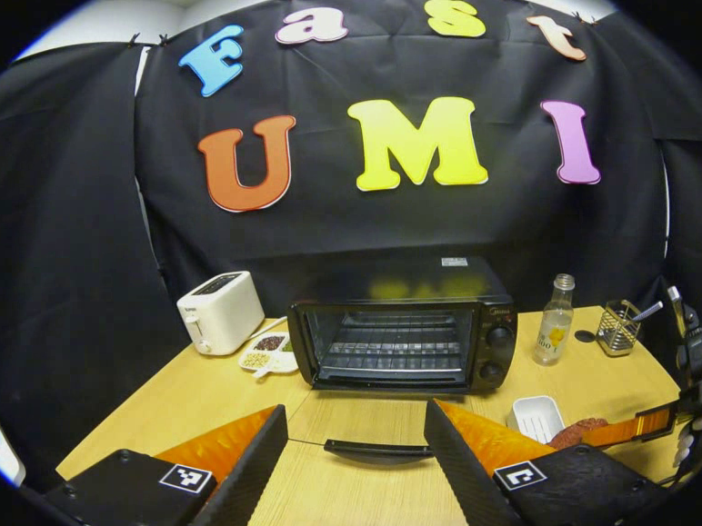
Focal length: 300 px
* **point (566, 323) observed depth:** 14.8 in
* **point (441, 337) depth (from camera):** 19.1 in
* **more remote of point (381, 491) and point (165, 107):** point (165, 107)
